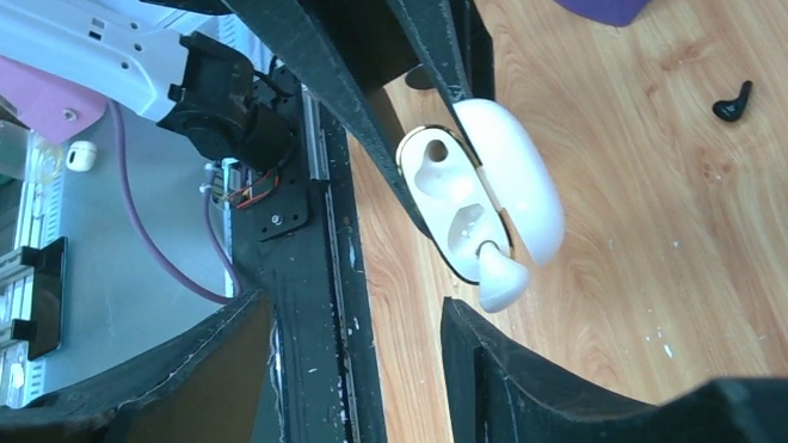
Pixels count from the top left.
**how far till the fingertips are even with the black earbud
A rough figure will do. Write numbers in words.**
Eight inches

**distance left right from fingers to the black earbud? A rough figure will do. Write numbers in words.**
Right by nine inches

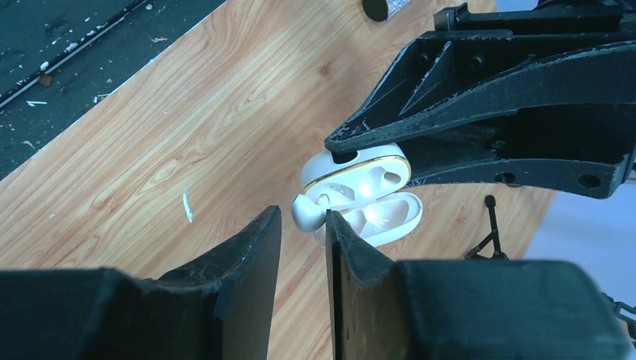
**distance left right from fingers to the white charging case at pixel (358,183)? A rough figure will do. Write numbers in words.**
Right by one inch

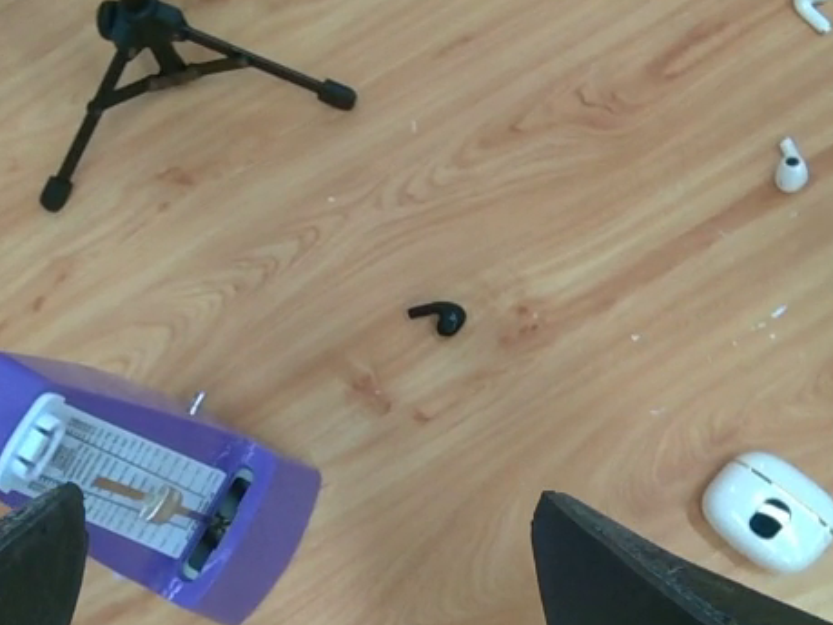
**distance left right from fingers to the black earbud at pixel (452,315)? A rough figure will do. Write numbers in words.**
Right by three inches

